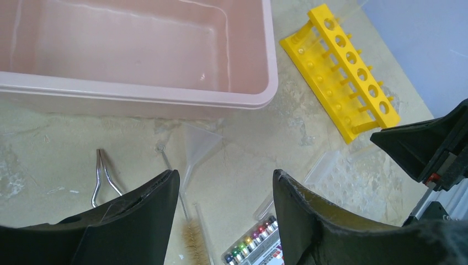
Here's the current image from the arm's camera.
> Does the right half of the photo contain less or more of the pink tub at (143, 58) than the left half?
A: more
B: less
B
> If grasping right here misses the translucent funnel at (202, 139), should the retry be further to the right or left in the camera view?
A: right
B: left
B
